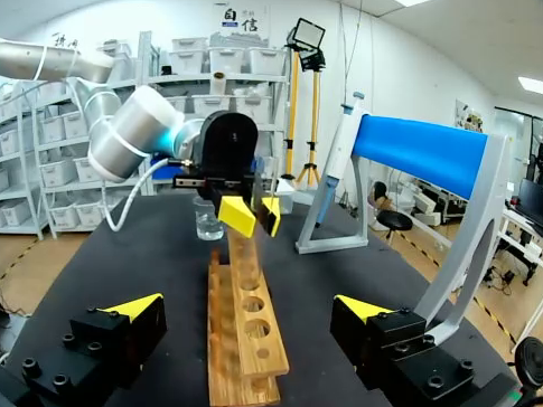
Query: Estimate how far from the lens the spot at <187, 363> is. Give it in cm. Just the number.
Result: 20.9
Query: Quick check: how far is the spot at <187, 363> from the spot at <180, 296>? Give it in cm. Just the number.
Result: 12.2
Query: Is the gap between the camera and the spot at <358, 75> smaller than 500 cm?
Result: Yep.
